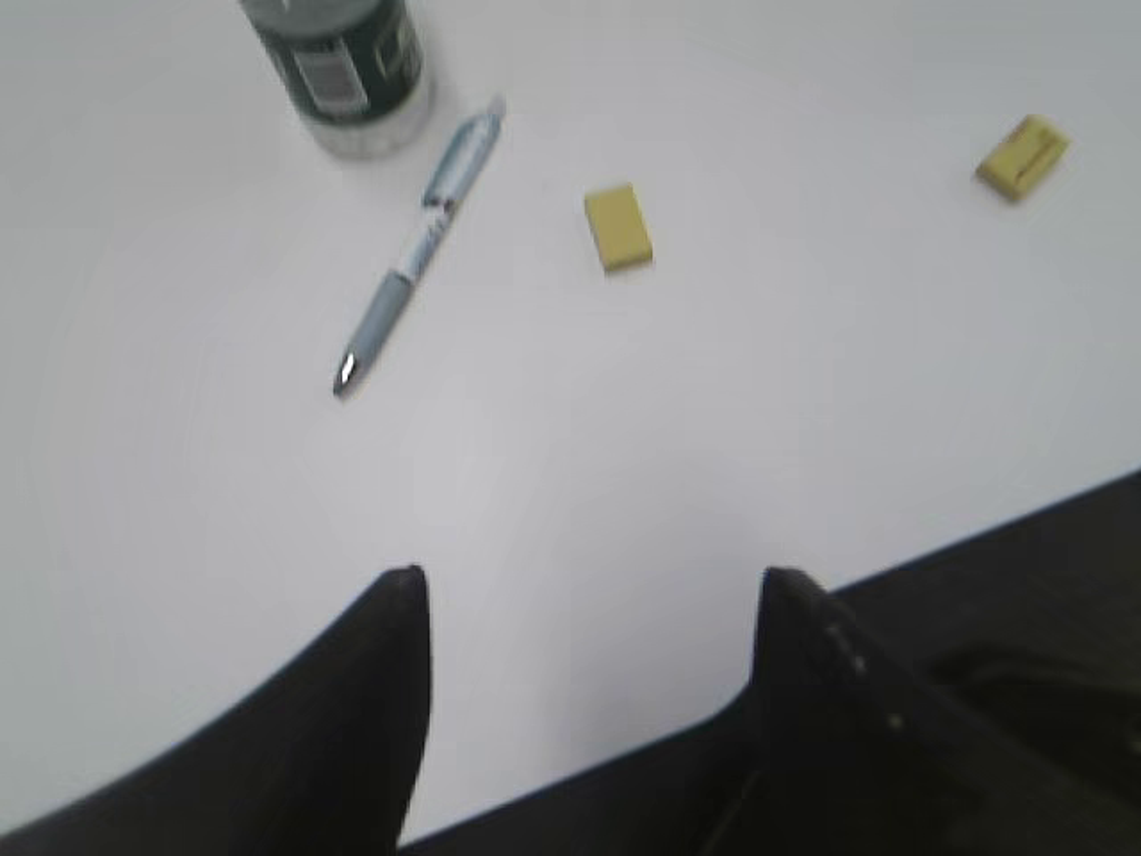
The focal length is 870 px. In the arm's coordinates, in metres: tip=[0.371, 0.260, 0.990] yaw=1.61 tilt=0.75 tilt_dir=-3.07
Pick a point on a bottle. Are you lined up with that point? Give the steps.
Bottle: at (346, 57)
Where the gripper would land if it went straight down: (592, 701)
Error right in the picture ≈ -0.089 m
Error up in the picture ≈ 0.221 m
Picture right, in the arm's axes = (cos(yaw), sin(yaw)) = (cos(1.61), sin(1.61)) = (-0.039, 0.999)
Picture up, in the arm's axes = (-sin(yaw), cos(yaw)) = (-0.999, -0.039)
Move = error right · picture right + error up · picture up = -0.089 · (-0.039, 0.999) + 0.221 · (-0.999, -0.039) = (-0.217, -0.098) m
Target = tip + move = (0.371, 0.260) + (-0.217, -0.098) = (0.154, 0.162) m
Distance to move = √((-0.217)² + (-0.098)²) = 0.238 m
Lined up (within 0.02 m)? 0.238 ≥ 0.02, so no
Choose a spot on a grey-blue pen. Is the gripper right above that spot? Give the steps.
Grey-blue pen: at (473, 143)
Where the gripper would land if it went straight down: (592, 701)
Error right in the picture ≈ -0.051 m
Error up in the picture ≈ 0.229 m
Picture right, in the arm's axes = (cos(yaw), sin(yaw)) = (cos(1.61), sin(1.61)) = (-0.039, 0.999)
Picture up, in the arm's axes = (-sin(yaw), cos(yaw)) = (-0.999, -0.039)
Move = error right · picture right + error up · picture up = -0.051 · (-0.039, 0.999) + 0.229 · (-0.999, -0.039) = (-0.227, -0.060) m
Target = tip + move = (0.371, 0.260) + (-0.227, -0.060) = (0.144, 0.200) m
Distance to move = √((-0.227)² + (-0.060)²) = 0.235 m
Lined up (within 0.02 m)? 0.235 ≥ 0.02, so no
